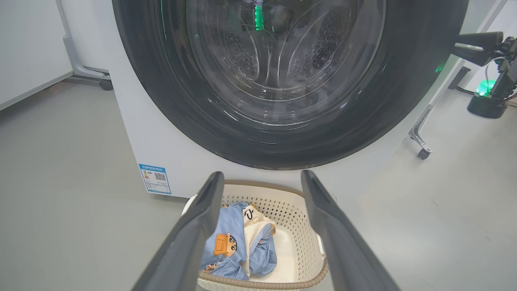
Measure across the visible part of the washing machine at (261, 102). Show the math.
True size ~ 58.8 cm
Edge pixels: (118, 102), (428, 102)
Size in the image = 428 - 118 = 310 px
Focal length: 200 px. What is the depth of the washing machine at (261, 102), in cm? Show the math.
Depth = focal length * true size / size in the image = 200 * 58.8 / 310 = 37.9 cm
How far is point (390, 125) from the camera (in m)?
0.334
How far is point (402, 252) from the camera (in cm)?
57.6
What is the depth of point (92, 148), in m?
0.683
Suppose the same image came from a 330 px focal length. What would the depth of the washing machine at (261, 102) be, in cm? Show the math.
Depth = focal length * true size / size in the image = 330 * 58.8 / 310 = 62.6 cm
